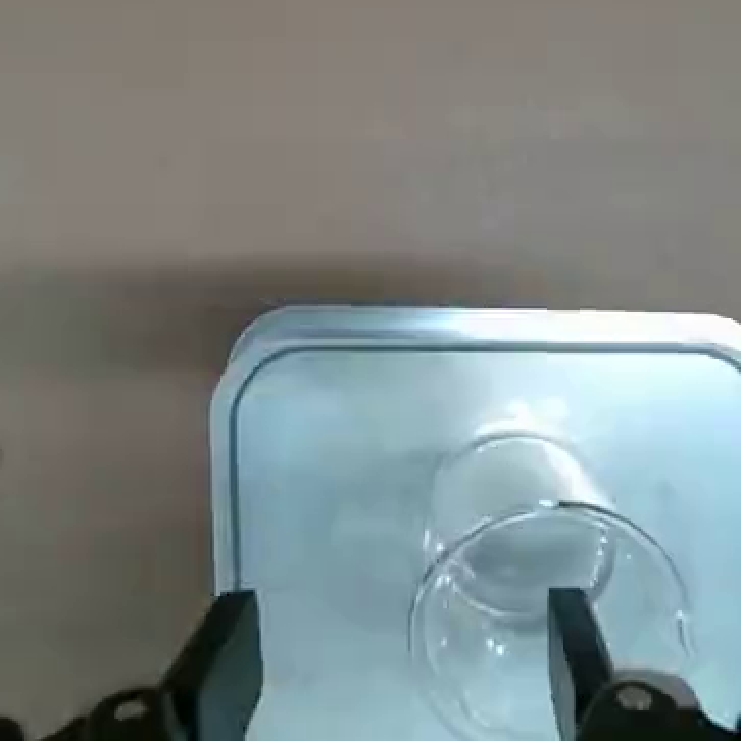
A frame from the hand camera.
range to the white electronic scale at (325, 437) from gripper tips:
5.7 centimetres.
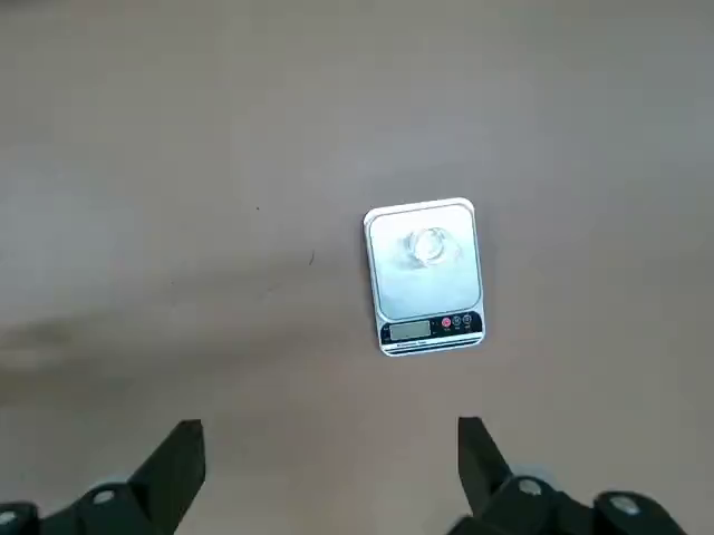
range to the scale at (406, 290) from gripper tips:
42.3 centimetres.
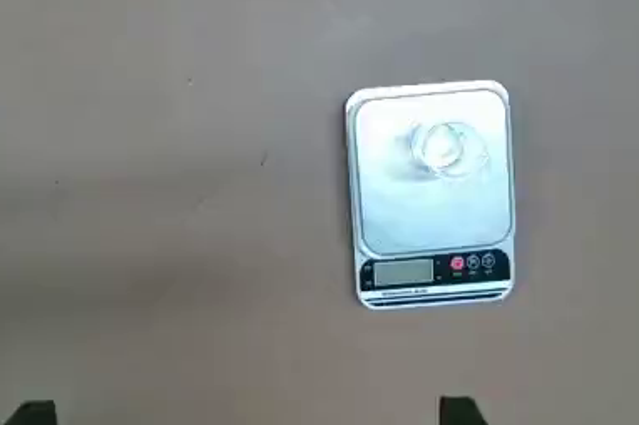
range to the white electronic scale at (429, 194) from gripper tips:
44.3 centimetres.
